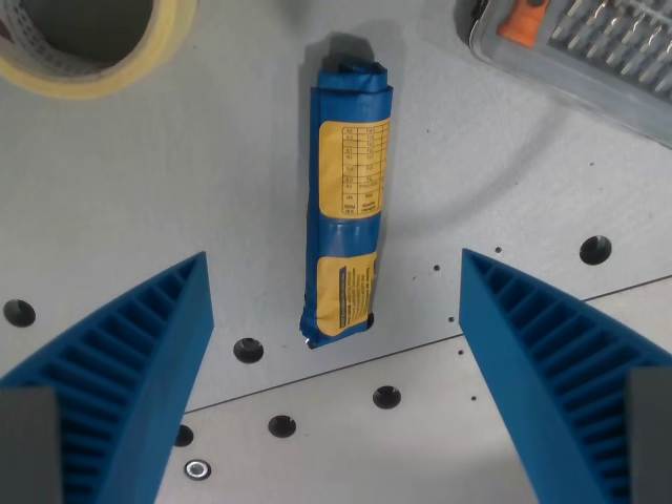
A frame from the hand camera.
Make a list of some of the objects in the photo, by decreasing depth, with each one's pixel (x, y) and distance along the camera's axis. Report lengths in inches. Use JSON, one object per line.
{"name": "screwdriver bit set case", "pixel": [613, 58], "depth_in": 12.0}
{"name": "blue rolled pouch", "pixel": [351, 105], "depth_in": 11.5}
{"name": "yellow masking tape roll", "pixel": [27, 60], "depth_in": 10.7}

